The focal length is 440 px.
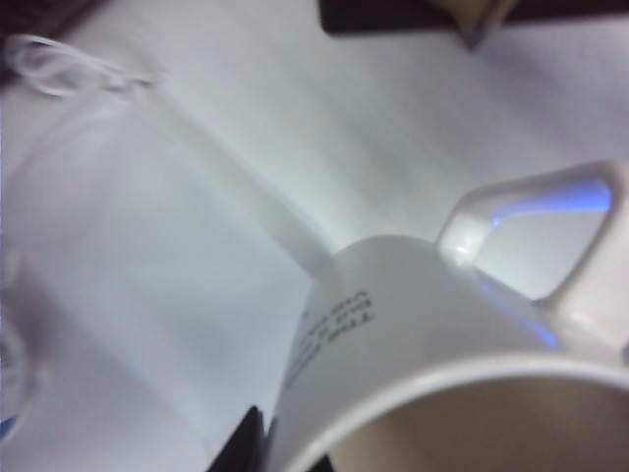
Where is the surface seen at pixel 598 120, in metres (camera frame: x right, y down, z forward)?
(0.177, -0.075, 0.288)

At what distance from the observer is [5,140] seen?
24.7 cm

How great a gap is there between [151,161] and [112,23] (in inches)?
3.41

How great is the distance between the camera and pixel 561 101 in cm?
28.7

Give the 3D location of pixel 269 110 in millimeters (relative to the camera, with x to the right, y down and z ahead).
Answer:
(-32, -76, 268)

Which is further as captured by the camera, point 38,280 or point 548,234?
point 548,234

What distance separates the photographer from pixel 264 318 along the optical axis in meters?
0.26

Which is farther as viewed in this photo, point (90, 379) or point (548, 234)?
point (548, 234)

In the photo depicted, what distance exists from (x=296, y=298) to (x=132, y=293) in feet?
0.30

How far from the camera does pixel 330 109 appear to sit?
271 millimetres

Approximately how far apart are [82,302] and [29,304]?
0.088ft

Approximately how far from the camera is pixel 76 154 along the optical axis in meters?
0.24

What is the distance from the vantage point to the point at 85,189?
0.808ft

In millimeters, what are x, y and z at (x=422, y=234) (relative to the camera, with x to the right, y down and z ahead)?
(60, -2, 269)

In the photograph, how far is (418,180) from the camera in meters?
0.27

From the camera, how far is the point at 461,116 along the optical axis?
0.916 ft

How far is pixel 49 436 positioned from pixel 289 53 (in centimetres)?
25.4

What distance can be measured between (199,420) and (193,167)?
14.2 centimetres

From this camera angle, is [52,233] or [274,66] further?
[274,66]

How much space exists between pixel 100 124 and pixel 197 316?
0.384ft

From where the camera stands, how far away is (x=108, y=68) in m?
0.26
